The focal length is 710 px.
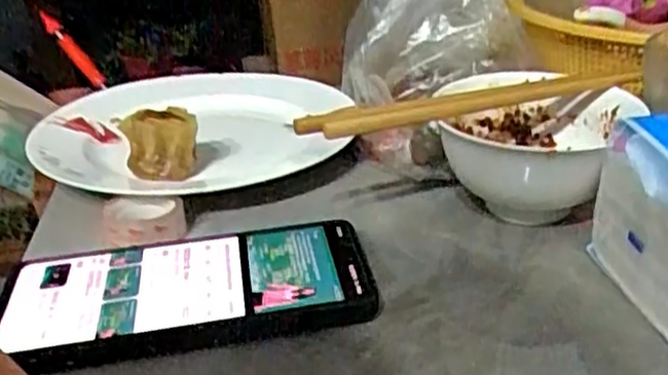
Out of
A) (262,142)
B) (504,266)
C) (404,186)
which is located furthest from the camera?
(262,142)

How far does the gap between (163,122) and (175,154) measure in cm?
1.9

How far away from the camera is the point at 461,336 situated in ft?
1.001

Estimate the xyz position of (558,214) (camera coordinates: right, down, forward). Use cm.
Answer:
(12.5, 1.5, 38.2)

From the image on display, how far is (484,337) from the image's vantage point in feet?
0.996

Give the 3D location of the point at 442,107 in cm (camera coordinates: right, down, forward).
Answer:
(5.8, -4.2, 37.4)

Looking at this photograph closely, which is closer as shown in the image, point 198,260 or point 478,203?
point 198,260

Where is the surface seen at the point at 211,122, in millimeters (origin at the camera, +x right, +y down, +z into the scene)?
(-96, -50, 586)

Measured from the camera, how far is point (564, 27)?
466mm

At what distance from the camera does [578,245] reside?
36.1cm

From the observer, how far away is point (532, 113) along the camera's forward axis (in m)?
0.431

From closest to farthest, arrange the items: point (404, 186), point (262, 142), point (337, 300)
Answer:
point (337, 300)
point (404, 186)
point (262, 142)

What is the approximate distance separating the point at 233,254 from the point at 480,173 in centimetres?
13.1

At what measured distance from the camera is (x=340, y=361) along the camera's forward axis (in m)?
0.302

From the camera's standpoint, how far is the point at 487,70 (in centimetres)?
43.0

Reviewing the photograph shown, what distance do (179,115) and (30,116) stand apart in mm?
988

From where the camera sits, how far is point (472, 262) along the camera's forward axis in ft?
1.163

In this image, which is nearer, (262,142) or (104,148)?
(104,148)

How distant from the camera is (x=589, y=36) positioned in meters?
0.463

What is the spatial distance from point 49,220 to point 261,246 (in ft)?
0.631

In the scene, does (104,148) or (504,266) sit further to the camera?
(104,148)

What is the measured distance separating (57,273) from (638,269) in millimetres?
274

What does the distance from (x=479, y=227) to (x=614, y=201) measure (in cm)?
7.8
